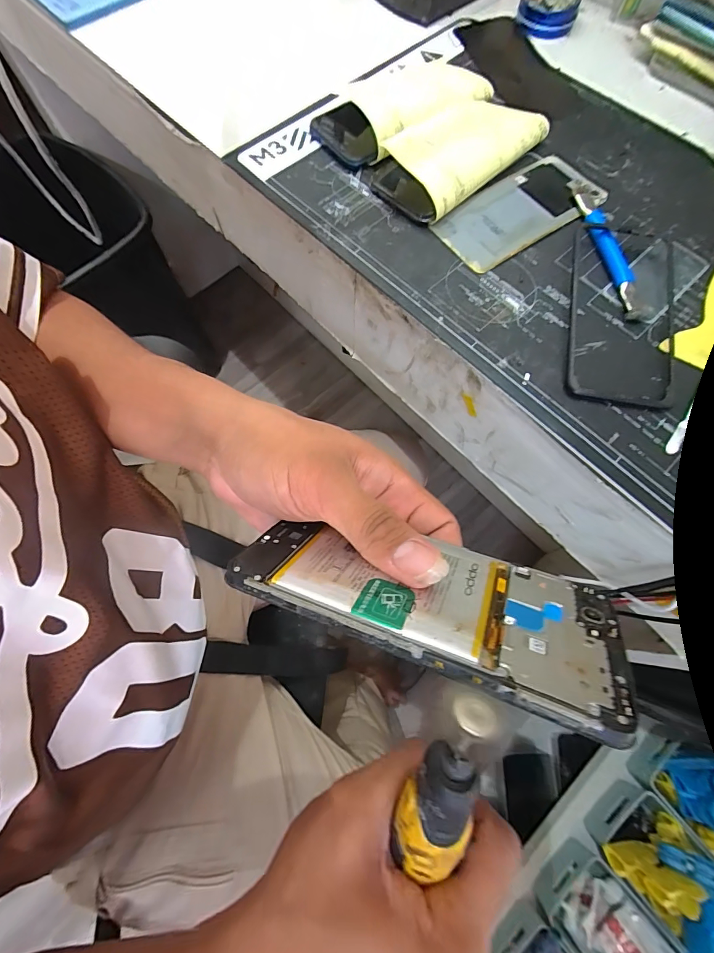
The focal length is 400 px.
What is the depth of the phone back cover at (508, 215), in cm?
34.9
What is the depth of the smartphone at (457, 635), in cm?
16.7
